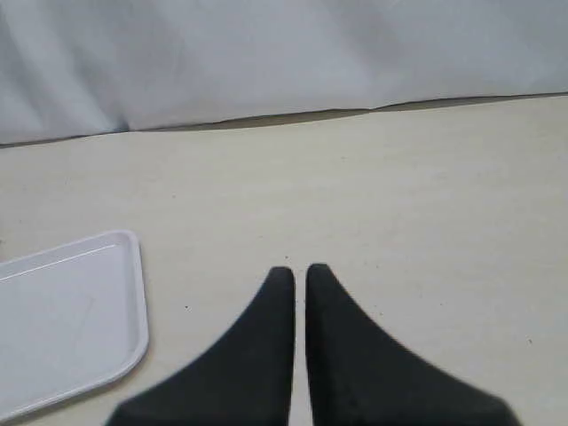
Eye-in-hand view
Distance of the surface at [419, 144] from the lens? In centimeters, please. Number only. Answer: 58.4
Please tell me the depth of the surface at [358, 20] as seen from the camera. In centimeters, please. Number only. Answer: 57.3
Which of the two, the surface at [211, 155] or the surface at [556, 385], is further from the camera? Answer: surface at [211, 155]
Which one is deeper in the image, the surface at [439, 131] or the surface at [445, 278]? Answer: surface at [439, 131]
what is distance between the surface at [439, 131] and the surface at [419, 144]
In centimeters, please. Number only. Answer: 4.6
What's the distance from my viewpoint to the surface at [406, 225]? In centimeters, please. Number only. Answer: 44.4
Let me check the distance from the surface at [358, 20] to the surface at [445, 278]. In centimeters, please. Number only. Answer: 35.9
